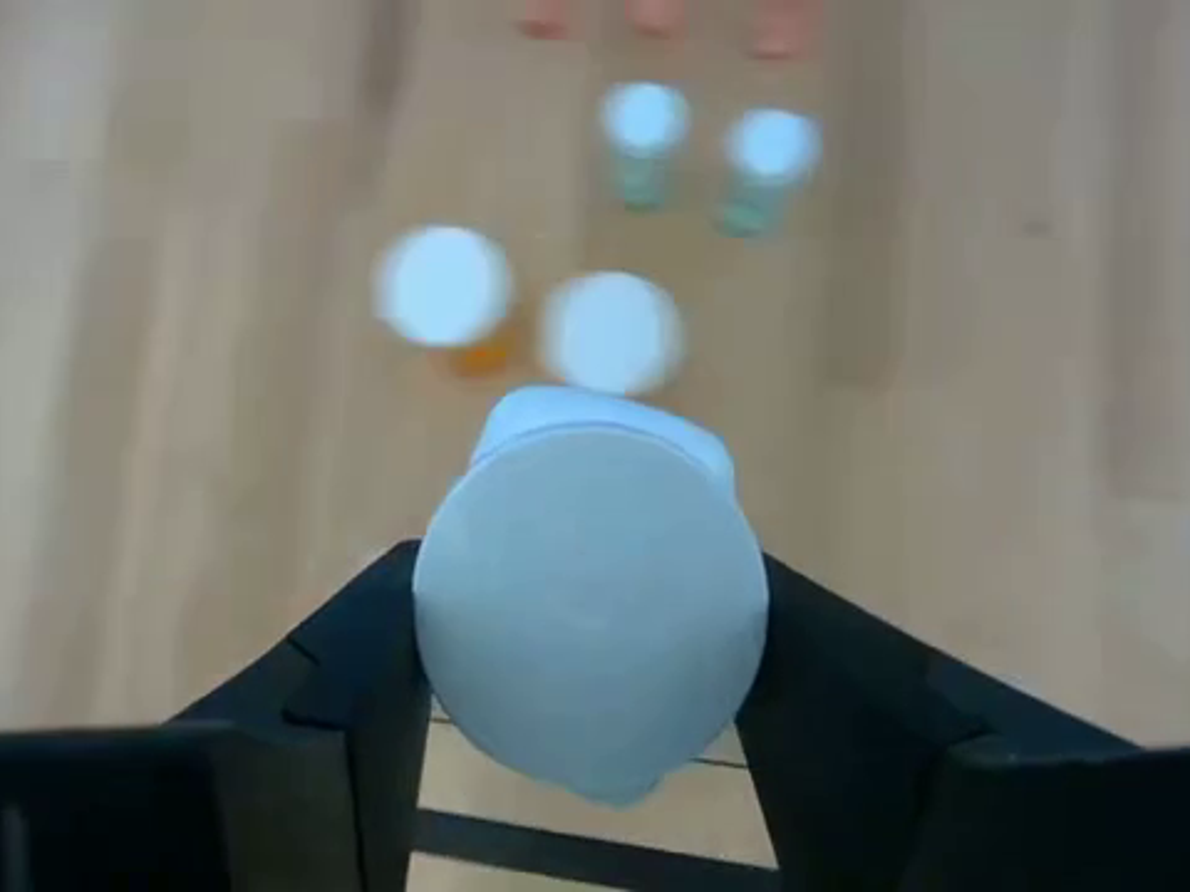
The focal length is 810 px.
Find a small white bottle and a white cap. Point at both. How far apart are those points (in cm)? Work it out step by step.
Small white bottle: at (645, 107), depth ≈ 29.4 cm
White cap: at (442, 276), depth ≈ 28.8 cm
Difference in the image plane ≈ 9.8 cm
Depth difference = 29.4 - 28.8 = 0.6 cm
Straight-line distance = sqrt(difference in the image plane^2 + depth difference^2) = sqrt(9.8^2 + 0.6^2) = 9.8 cm
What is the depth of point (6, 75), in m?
0.44
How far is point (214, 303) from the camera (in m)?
0.41
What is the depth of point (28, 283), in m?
0.42
